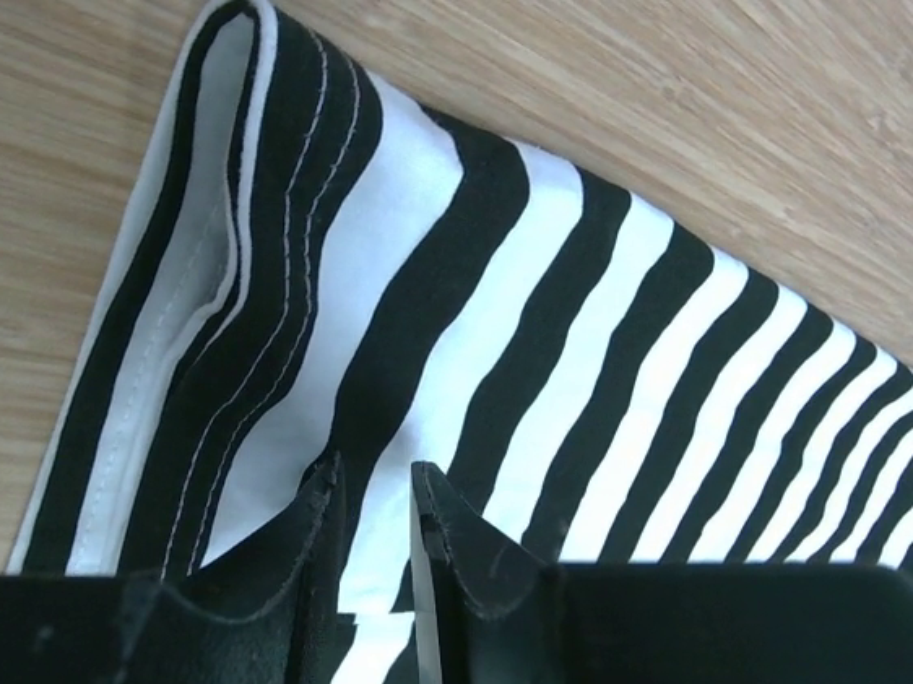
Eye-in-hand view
Distance of the striped cloth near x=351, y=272 from the gripper fingertips? No need to be exact. Answer in a sentence.
Answer:
Distance from the claw tips to the striped cloth is estimated at 5 cm.
